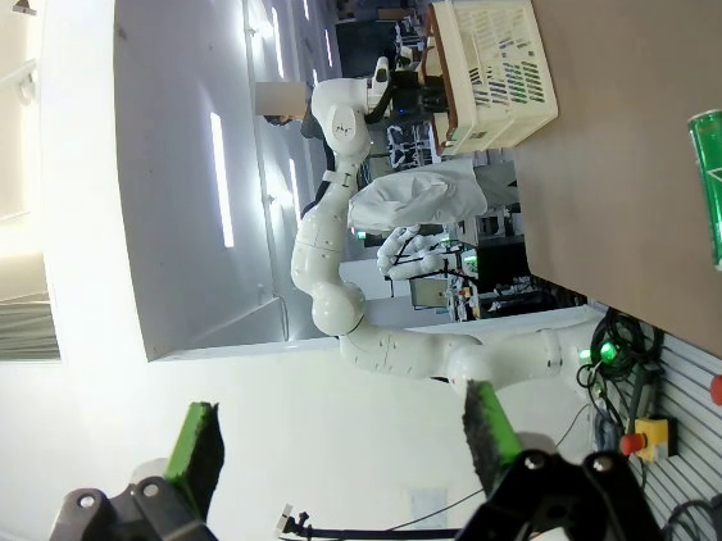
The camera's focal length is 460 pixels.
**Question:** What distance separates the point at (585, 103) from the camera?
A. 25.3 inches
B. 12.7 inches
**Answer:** A. 25.3 inches

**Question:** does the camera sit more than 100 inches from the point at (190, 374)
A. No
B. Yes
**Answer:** A. No

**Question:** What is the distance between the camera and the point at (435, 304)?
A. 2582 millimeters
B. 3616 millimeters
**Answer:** B. 3616 millimeters

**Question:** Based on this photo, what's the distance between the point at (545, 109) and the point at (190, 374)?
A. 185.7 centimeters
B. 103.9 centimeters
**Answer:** A. 185.7 centimeters

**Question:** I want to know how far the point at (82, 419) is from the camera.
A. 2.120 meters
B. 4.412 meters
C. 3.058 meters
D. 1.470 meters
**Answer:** A. 2.120 meters

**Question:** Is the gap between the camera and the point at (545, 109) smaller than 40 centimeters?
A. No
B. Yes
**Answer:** A. No

